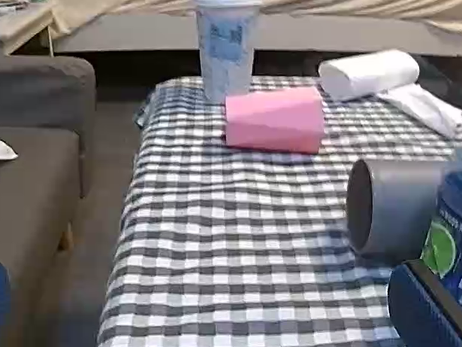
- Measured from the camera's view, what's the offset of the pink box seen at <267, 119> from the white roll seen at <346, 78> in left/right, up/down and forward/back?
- 0.126 metres to the left / 0.056 metres down / 0.128 metres back
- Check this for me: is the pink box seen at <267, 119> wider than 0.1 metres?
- no
